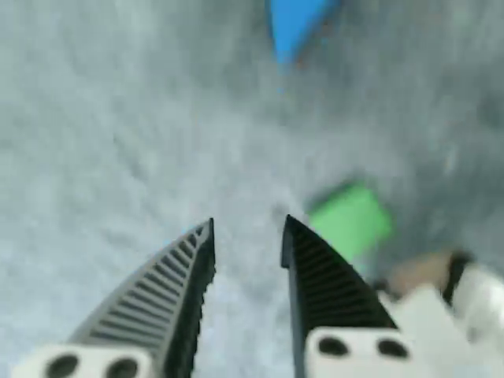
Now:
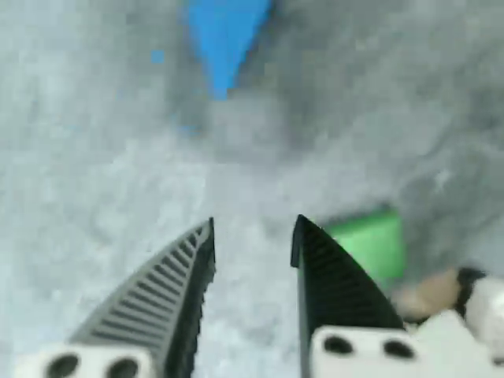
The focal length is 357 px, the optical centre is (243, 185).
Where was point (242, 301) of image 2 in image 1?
[249, 261]
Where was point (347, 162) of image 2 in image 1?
[366, 138]
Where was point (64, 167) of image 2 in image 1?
[115, 106]
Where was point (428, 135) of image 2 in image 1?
[439, 123]
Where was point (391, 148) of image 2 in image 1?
[406, 131]
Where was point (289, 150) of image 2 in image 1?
[317, 119]
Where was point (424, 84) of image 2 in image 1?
[441, 77]
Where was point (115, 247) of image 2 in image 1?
[144, 190]
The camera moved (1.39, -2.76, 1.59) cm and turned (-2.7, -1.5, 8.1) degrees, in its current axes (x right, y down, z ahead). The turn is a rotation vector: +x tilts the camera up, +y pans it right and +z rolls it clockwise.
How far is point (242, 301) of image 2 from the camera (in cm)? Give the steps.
In image 1: (249, 261)
Lens distortion: small
Corrected for the turn = (249, 261) rotated by (2.7, 1.5, -8.1) degrees = (268, 241)
Parallax in y = 241 - 301 = -60 px
Pixels from centre = 241 - 185 = 56 px
Depth = (focal length × move down - pixels from centre × move ahead) / parallax = (357 × (-2.76) - 56 × 1.59) / (-60) = (-985.32 - 89.04) / (-60) = -1074.36 / (-60) = 17.9 cm
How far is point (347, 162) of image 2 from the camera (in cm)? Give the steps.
In image 1: (366, 138)
Lens distortion: small
Corrected for the turn = (366, 138) rotated by (2.7, 1.5, -8.1) degrees = (368, 102)
Parallax in y = 102 - 162 = -60 px
Pixels from centre = 102 - 185 = -83 px
Depth = (focal length × move down - pixels from centre × move ahead) / parallax = (357 × (-2.76) - (-83) × 1.59) / (-60) = (-985.32 - (-131.97)) / (-60) = -853.35 / (-60) = 14.2 cm
